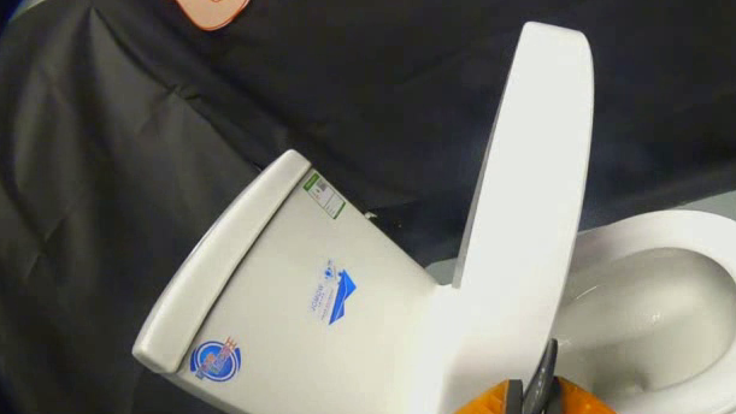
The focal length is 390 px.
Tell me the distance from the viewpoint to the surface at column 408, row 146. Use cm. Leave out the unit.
121.6
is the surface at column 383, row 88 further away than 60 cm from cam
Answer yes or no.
yes
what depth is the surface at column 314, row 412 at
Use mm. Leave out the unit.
402
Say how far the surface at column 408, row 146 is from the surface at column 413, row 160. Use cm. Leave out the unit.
6.3
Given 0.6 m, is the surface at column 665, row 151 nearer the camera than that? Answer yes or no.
no
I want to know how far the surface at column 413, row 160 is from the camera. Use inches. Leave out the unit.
49.3
